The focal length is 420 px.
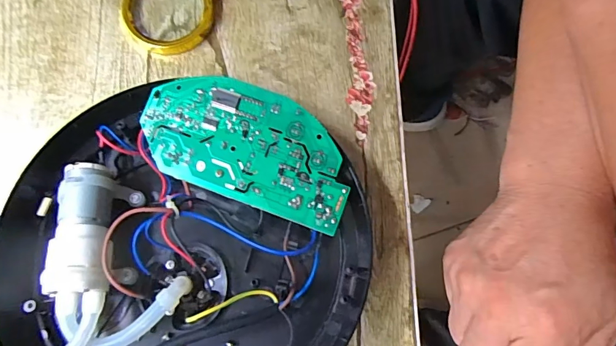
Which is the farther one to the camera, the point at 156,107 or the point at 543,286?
the point at 156,107

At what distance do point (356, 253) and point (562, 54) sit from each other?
17.7cm

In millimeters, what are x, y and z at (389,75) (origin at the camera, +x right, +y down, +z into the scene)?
(63, -76, 327)

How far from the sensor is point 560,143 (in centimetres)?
25.7

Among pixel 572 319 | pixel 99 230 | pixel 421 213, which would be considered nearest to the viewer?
pixel 572 319

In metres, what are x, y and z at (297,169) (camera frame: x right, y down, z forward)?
(-0.006, -0.002, 0.269)

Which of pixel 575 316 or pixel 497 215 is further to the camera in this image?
pixel 497 215

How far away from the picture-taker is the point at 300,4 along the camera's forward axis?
0.339 meters

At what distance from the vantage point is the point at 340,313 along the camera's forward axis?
259 millimetres

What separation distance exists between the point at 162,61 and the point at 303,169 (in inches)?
5.87

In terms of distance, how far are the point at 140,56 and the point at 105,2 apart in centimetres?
5.6

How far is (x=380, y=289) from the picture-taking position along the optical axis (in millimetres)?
298

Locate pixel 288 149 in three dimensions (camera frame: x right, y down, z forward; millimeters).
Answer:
(-12, -15, 271)

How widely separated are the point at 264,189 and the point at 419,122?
574mm

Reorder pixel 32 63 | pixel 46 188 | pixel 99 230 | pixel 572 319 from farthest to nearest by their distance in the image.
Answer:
pixel 32 63, pixel 46 188, pixel 99 230, pixel 572 319

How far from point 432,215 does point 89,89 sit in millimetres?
624

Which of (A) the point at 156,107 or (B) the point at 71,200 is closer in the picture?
(B) the point at 71,200

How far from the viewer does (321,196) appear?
0.871 ft

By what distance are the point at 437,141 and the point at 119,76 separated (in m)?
0.632

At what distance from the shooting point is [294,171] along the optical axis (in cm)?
26.9

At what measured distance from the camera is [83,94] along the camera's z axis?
12.57 inches

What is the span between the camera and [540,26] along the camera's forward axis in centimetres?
27.3

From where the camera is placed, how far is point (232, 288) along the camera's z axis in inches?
10.65
